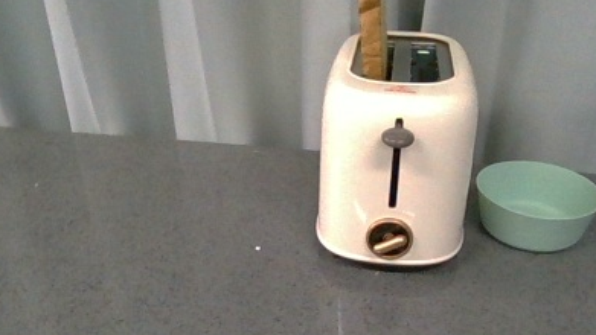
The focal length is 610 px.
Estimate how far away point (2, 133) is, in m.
0.836
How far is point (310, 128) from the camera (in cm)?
76.5
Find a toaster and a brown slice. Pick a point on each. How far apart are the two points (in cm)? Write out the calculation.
Toaster: at (397, 134), depth ≈ 45.2 cm
Brown slice: at (372, 9), depth ≈ 50.3 cm
Difference across the image ≈ 11.3 cm
Depth difference = 50.3 - 45.2 = 5.1 cm
Straight-line distance = √(difference across the image² + depth difference²) = √(11.3² + 5.1²) = 12.4 cm
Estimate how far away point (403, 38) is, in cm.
63.8
